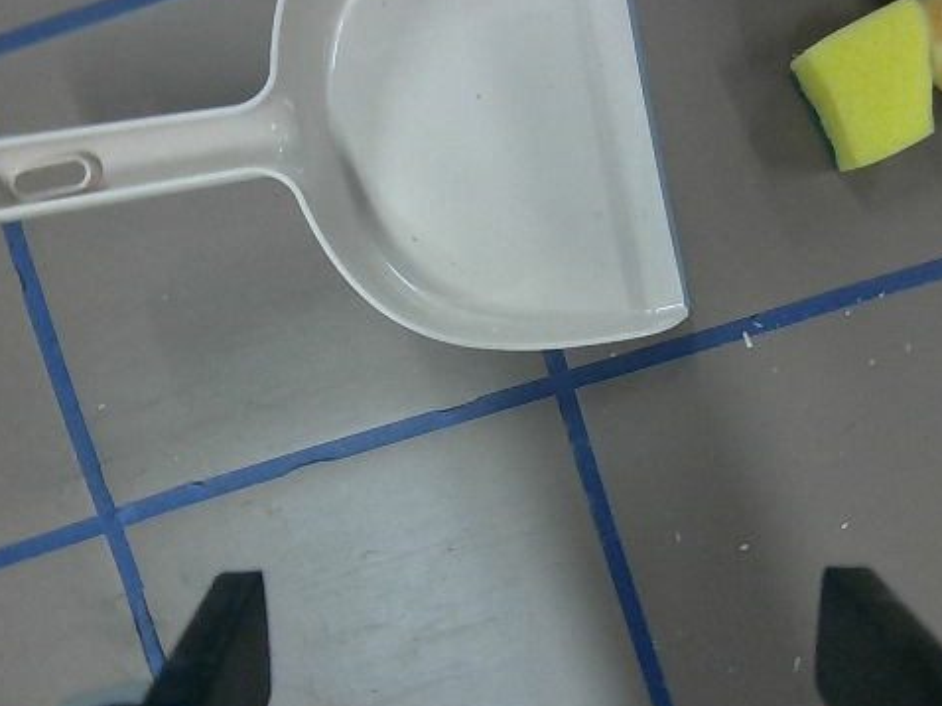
Would the sponge be left of centre in a horizontally flipped copy of this image?
=> Yes
The sponge should sit in the middle of the final image. Adding canvas is not allowed, only trimming: which side, right or left?
=> Left
If each half of the frame held a separate inventory, which half's inventory, left or right, would contain the handle?
=> Left
